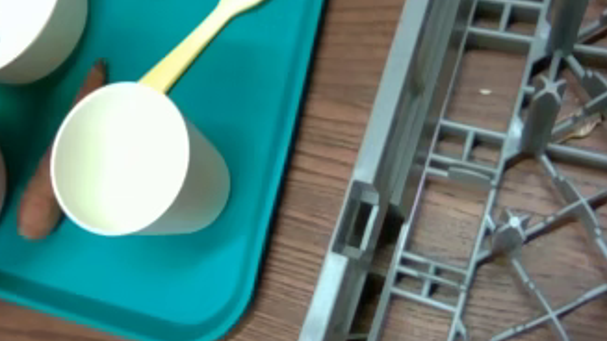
1. In this image, is pixel (136, 262) over 50 centimeters away from the camera? Reply YES or NO.
NO.
2. Which of pixel (483, 338) and pixel (15, 234) is the camera farther from?
Pixel (15, 234).
3. So how far away from us is pixel (385, 245) in this picture? I need it in cm.
31.2 centimeters.
4. Estimate how far from the lens pixel (136, 34) is. I need it in cm.
40.0 centimeters.
